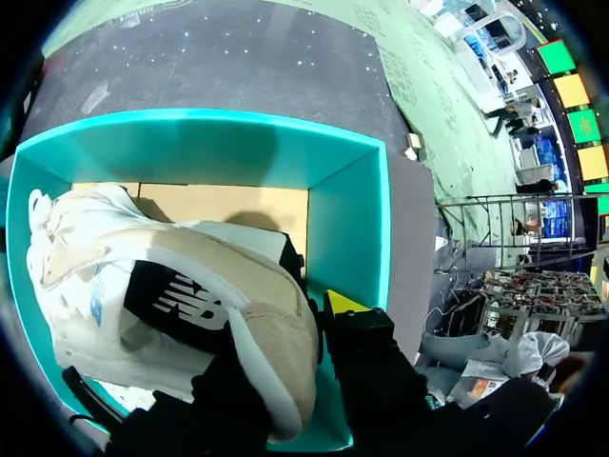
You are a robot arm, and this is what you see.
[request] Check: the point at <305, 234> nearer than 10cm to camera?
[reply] nope
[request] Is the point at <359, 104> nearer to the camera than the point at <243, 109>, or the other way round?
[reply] the point at <243, 109>
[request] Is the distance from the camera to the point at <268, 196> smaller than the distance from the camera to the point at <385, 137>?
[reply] yep
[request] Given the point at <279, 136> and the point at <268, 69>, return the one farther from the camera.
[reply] the point at <268, 69>
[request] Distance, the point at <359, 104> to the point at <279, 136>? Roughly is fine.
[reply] 143cm
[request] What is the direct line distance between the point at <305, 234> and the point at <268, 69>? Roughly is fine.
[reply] 128cm
